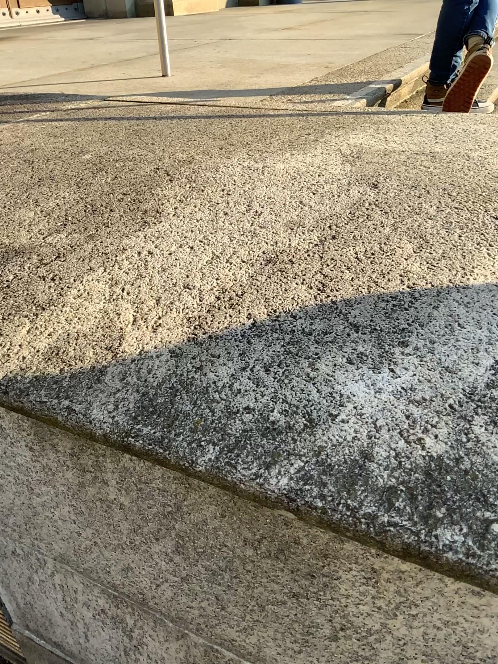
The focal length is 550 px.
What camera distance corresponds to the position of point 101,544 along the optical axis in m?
0.92

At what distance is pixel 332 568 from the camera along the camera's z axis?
25.4 inches

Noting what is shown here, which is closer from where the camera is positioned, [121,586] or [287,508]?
[287,508]

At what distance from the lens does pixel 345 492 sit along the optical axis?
0.43 m

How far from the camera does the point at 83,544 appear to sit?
3.12ft

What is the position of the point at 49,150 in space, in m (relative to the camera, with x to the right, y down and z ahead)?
(-0.48, -0.42, 1.32)

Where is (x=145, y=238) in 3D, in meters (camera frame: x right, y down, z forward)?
(-0.16, -0.13, 0.85)

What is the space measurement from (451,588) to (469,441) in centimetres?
21

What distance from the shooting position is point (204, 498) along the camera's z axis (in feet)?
2.28

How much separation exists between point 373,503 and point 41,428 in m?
0.56

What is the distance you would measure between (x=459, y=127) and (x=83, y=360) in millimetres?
1157

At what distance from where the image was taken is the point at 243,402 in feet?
1.70

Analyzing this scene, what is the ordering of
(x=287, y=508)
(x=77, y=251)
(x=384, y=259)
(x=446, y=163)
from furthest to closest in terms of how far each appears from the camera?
(x=446, y=163), (x=77, y=251), (x=384, y=259), (x=287, y=508)

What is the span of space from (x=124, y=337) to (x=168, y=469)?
157 mm

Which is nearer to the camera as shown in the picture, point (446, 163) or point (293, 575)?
point (293, 575)

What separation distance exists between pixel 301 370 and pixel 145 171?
0.74 meters

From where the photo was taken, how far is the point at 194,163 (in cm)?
116

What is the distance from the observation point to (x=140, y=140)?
4.51 ft

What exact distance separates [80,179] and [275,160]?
40 cm

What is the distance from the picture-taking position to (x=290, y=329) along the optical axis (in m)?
0.61

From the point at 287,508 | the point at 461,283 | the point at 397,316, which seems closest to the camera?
the point at 287,508

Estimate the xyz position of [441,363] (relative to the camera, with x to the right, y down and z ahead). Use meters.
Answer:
(0.19, 0.04, 0.55)

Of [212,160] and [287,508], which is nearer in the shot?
[287,508]
